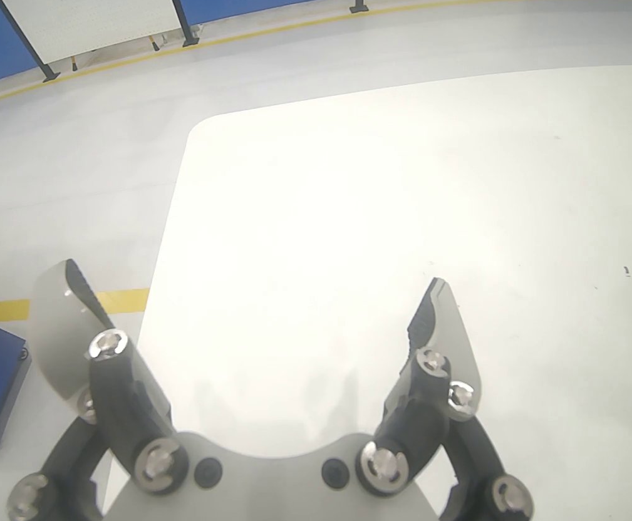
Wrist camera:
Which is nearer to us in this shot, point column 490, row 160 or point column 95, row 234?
Point column 490, row 160

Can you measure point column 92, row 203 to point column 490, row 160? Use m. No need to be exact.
1.8 metres

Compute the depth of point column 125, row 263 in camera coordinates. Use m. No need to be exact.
1.2 metres

